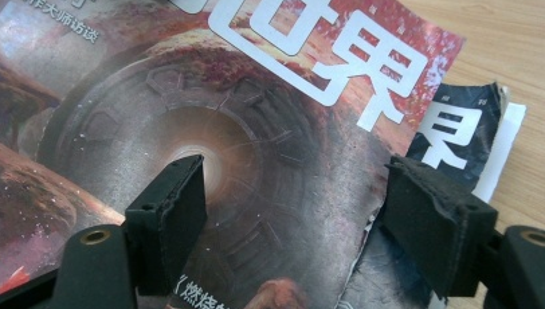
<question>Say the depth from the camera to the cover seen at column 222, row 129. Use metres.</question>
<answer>0.101</answer>
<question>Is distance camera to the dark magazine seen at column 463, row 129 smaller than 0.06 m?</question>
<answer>No.</answer>
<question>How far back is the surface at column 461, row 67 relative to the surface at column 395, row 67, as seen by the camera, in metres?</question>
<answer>0.061</answer>
